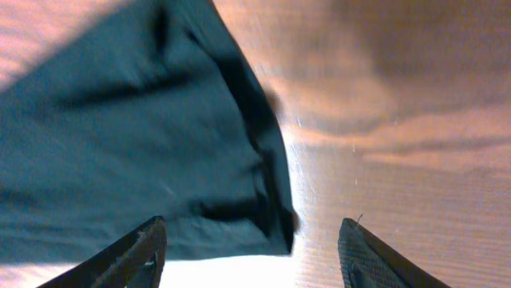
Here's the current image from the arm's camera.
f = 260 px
Operator: In a straight line, how far is the black fabric seen at 140,138 from the fingertips?
Robot: 13.3 centimeters
